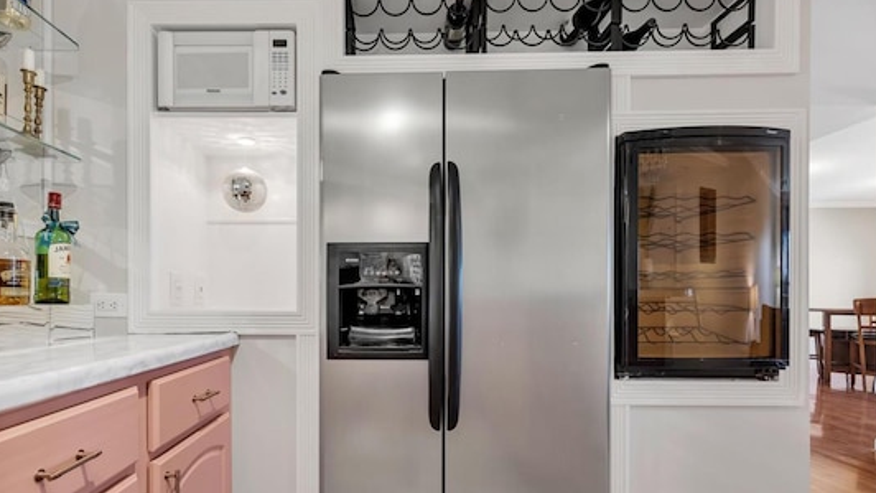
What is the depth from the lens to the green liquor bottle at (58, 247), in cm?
157.1
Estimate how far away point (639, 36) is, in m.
1.846
